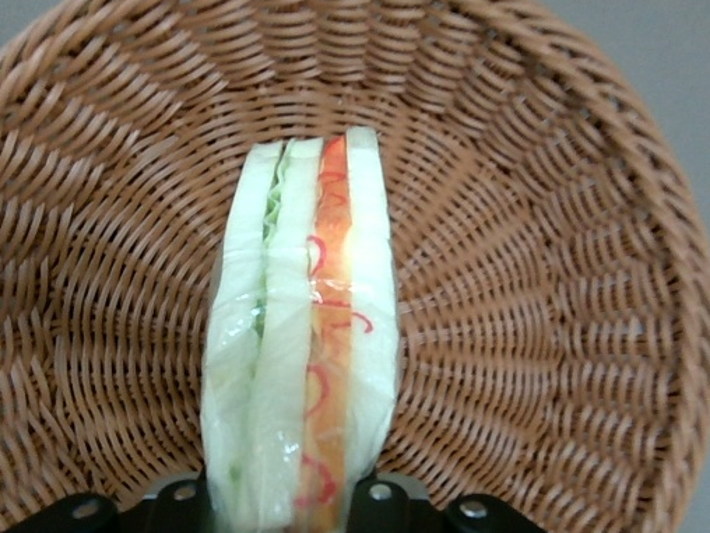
### How much is the distance from the sandwich @ 303,353 to the basket @ 56,258? Answer in a sentence.
Taking depth into account, the sandwich @ 303,353 and the basket @ 56,258 are 13.8cm apart.

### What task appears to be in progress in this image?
Placing or picking up food.

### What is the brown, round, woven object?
It is a wicker basket.

### how far between the point at 118,400 and the point at 148,144
Tell me briefly.
The point at 118,400 and the point at 148,144 are 10.5cm apart.

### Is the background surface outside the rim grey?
Yes, the surface visible beyond the rim is grey.

### Find which of the sandwich @ 303,353 and the basket @ 56,258 lies farther from the camera. Answer in a sentence.
Comparing the sandwich @ 303,353 with the basket @ 56,258, the object at greater depth is the basket.

